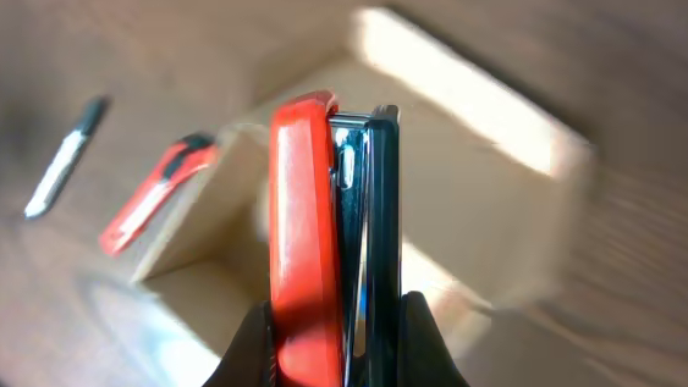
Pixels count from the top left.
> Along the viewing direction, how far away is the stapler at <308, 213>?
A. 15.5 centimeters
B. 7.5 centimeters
B.
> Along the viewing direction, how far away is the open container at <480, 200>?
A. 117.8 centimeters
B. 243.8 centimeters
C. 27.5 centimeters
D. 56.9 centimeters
C.
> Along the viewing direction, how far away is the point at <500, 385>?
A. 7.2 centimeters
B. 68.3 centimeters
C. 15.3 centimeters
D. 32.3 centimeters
D.
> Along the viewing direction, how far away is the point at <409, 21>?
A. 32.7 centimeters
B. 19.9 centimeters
A.
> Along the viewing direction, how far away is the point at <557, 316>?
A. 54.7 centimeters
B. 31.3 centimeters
B.
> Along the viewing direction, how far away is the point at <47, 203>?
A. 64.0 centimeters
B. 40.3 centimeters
B.
